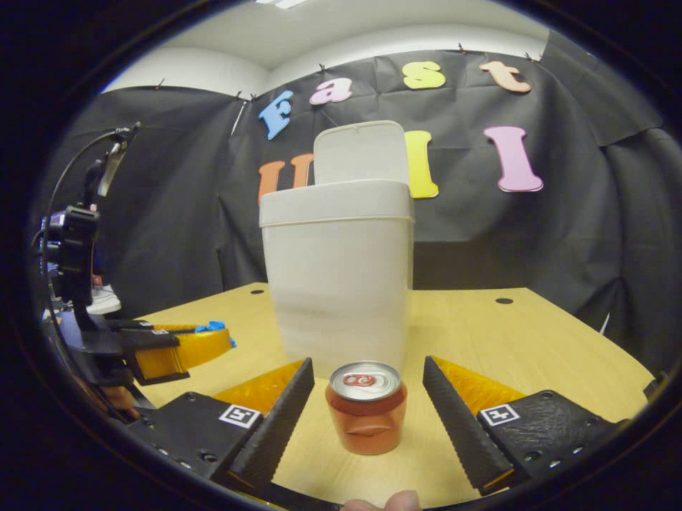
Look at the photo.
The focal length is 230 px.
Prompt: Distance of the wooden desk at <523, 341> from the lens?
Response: 28.9 centimetres

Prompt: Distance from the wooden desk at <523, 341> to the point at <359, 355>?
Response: 31.4 centimetres

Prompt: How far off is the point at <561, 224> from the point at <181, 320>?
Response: 126.9 centimetres

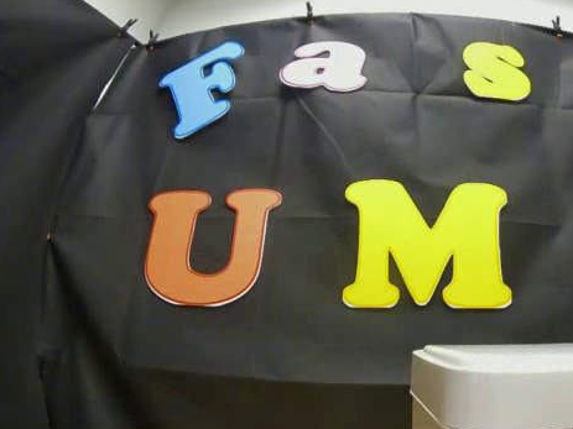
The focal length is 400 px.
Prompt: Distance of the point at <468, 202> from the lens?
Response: 74.0 centimetres

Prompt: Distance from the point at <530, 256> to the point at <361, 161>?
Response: 41.2 centimetres

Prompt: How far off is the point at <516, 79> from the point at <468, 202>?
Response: 45.1 centimetres

